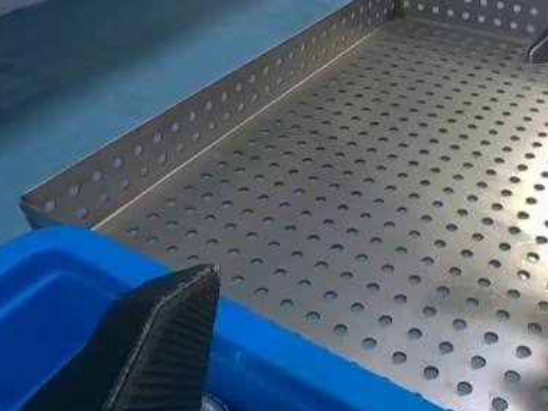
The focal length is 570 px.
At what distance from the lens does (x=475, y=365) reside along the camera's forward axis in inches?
8.85

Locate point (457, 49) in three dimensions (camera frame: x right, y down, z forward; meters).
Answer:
(0.156, -0.132, 0.467)

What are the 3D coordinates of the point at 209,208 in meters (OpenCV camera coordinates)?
(-0.035, 0.002, 0.325)

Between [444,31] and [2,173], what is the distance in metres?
0.373

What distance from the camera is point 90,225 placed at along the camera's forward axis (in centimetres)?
31.8

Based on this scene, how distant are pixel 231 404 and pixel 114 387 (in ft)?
0.444

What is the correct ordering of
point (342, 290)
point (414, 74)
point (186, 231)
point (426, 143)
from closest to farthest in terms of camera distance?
point (342, 290) < point (186, 231) < point (426, 143) < point (414, 74)

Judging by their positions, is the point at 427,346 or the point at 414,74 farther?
the point at 414,74

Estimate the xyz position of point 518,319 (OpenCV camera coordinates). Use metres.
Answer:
(0.110, 0.051, 0.239)

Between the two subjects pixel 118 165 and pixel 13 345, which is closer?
pixel 13 345

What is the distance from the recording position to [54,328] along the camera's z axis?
22.8cm

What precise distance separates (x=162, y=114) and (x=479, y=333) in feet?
0.698

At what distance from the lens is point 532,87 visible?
0.405 metres

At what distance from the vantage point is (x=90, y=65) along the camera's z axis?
0.482 metres

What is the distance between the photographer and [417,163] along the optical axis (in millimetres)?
342

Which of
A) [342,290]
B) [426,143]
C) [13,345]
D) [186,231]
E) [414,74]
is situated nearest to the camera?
[13,345]

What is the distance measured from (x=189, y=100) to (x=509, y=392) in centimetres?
24.2

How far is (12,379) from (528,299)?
219mm

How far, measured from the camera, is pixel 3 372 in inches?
8.50

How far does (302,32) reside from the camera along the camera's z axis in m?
0.422

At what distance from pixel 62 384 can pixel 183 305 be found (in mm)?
23

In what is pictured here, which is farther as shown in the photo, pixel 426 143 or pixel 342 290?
pixel 426 143

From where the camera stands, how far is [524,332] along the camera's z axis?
23.3 centimetres
